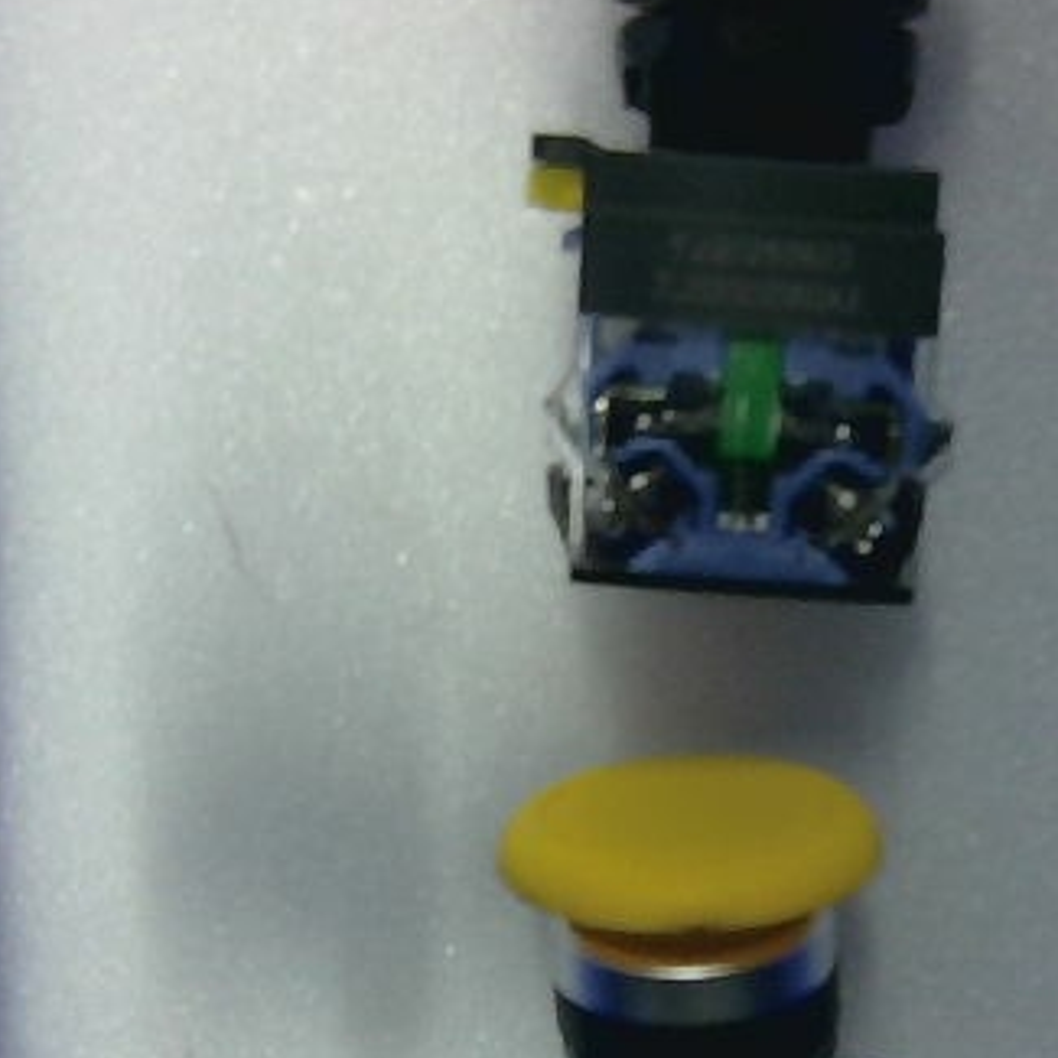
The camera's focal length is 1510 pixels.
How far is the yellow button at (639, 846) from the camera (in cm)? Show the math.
Physical size ≈ 3.9 cm
Edge pixels: (499, 853), (876, 835)
Apparent size = √((876 - 499)² + (853 - 835)²) = 377 px
Distance from the camera = focal length × physical size / apparent size = 1510 × 3.9 / 377 = 15.6 cm
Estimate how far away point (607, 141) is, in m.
0.161
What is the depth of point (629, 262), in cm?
13.2
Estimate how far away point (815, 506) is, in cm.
13.9
